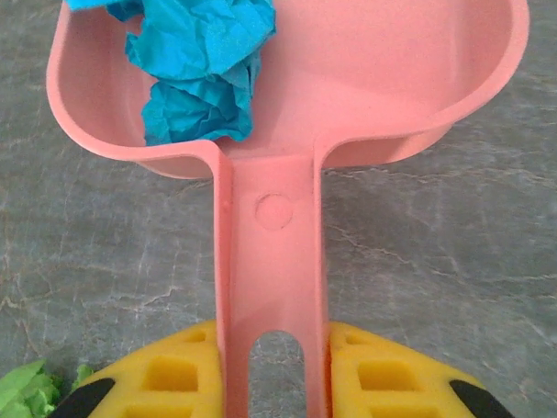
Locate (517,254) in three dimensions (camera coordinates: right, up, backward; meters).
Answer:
(0.128, -0.024, -0.190)

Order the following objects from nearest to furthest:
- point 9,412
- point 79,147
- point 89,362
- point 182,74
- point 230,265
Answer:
1. point 230,265
2. point 182,74
3. point 9,412
4. point 89,362
5. point 79,147

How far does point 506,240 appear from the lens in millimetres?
194

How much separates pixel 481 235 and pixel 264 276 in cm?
16.0

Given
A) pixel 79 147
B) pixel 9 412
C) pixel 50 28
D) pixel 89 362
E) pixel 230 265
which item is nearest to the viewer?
pixel 230 265

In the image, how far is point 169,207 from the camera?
228mm

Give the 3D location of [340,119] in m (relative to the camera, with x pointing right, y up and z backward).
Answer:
(0.021, 0.030, -0.121)

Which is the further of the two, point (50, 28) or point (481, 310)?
point (50, 28)

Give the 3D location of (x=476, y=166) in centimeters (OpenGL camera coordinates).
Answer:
(11.8, 2.5, -21.1)

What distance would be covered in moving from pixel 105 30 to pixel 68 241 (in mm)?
151

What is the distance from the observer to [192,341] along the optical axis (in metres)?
0.08

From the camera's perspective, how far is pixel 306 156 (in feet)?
0.30

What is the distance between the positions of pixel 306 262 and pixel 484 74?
71 millimetres

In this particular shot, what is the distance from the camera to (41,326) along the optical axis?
21.0 centimetres

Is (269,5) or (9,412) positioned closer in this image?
(269,5)

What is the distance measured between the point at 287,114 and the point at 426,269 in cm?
12.3

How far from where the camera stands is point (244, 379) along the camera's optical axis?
81 millimetres

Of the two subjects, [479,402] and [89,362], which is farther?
[89,362]

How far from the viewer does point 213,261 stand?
8.31 inches

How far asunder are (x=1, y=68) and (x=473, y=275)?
38.0 cm

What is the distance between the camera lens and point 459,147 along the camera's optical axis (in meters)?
0.22

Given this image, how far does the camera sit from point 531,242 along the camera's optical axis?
0.628 ft

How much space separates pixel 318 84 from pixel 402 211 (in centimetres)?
11.1
